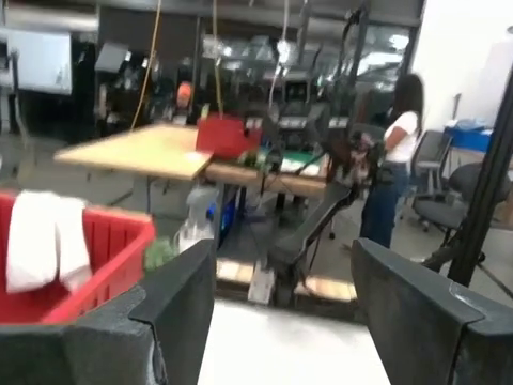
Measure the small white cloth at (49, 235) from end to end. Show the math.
Real size ≈ 17.4 cm
Endpoints: (49, 193), (49, 282)
Size in the image = 282 − 193 = 89 px
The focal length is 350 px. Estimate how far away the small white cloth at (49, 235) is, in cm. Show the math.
Distance = focal length × real size / size in the image = 350 × 17.4 / 89 = 68.4 cm
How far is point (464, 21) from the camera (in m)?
4.00
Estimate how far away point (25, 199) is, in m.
0.66
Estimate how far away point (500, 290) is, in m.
2.55
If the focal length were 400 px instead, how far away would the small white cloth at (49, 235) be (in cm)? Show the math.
Distance = focal length × real size / size in the image = 400 × 17.4 / 89 = 78.2 cm
